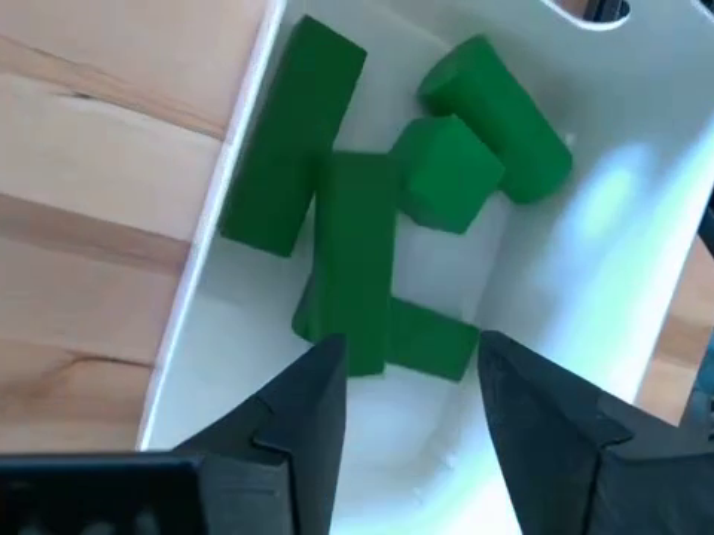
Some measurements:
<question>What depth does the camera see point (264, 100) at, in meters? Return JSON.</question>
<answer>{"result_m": 0.167}</answer>
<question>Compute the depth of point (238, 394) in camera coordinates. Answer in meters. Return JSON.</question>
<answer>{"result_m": 0.185}</answer>
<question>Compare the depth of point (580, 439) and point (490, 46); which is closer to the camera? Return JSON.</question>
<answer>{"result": "point (580, 439)"}</answer>
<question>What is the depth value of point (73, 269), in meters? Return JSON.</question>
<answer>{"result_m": 0.157}</answer>
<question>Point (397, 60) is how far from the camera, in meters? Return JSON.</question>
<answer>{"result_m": 0.184}</answer>
